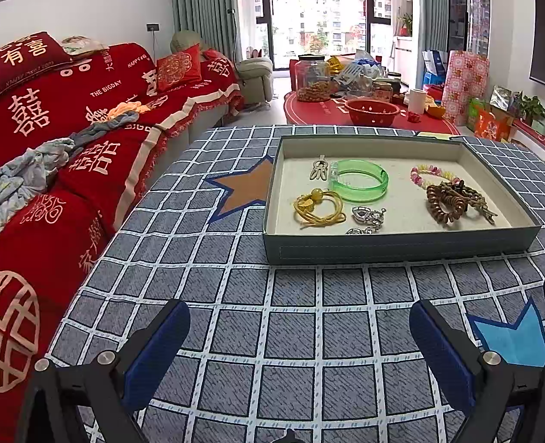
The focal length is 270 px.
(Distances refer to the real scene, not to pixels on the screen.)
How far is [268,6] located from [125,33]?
279.6 centimetres

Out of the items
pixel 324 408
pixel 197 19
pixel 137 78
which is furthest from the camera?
pixel 197 19

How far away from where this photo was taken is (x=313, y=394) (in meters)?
0.136

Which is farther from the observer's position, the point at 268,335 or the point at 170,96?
the point at 170,96

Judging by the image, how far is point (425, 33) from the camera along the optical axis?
2.214 metres

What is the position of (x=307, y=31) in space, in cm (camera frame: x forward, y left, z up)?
(359.7, -50.2, 316.9)

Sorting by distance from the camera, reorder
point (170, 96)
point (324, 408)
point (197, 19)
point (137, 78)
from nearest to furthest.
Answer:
point (324, 408) < point (170, 96) < point (137, 78) < point (197, 19)

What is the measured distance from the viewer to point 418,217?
0.246 meters

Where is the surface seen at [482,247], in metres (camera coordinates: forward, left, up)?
(0.189, -0.192, -0.024)

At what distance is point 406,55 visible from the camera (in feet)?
9.634

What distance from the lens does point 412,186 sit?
0.290m

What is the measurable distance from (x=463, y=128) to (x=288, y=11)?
11.035 feet

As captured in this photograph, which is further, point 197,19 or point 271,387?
point 197,19

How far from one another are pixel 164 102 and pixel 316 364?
155.9 centimetres

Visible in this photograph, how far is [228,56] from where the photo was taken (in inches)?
109.45

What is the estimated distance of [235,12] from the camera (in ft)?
8.048

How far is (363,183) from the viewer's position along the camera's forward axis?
0.987ft

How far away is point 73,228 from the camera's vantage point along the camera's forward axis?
1.959ft

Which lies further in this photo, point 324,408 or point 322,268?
point 322,268

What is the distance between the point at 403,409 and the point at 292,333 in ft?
0.301

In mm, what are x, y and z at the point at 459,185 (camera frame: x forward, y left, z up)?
(245, -210, 42)

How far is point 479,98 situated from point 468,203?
252.6cm

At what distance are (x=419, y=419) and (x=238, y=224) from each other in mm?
234
